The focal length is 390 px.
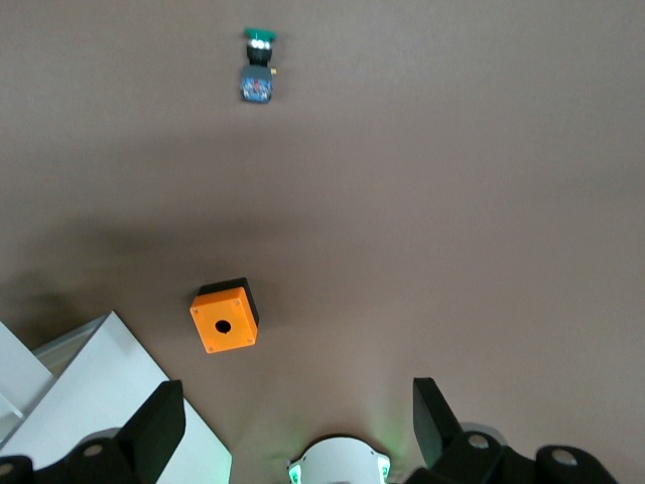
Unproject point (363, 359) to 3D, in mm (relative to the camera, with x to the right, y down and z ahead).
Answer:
(64, 193, 648)

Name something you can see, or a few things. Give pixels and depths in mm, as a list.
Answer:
- orange box (224, 319): 533 mm
- green-capped button (259, 61): 451 mm

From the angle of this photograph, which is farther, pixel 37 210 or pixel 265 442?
pixel 265 442

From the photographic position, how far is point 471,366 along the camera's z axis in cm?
66.3

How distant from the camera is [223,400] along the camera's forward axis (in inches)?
26.30

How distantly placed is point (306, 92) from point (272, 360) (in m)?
0.416

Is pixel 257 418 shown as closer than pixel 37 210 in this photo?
No

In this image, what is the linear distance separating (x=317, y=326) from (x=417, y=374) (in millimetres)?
199

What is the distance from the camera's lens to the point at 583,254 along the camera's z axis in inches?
23.23

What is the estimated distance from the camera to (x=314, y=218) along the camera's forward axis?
551 mm

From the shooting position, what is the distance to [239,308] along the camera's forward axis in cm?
53.0

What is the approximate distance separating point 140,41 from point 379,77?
0.289 meters

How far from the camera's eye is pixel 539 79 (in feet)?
1.616

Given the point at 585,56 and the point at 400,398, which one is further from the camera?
the point at 400,398

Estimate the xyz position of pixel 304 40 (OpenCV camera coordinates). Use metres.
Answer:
(-0.024, -0.243, 0.465)

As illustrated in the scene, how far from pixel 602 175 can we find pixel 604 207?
0.049m

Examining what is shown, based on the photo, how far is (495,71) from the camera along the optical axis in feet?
1.597

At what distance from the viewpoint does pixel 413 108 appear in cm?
50.0
